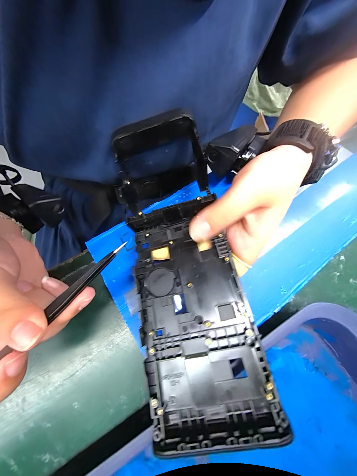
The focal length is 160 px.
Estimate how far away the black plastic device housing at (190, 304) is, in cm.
12.0
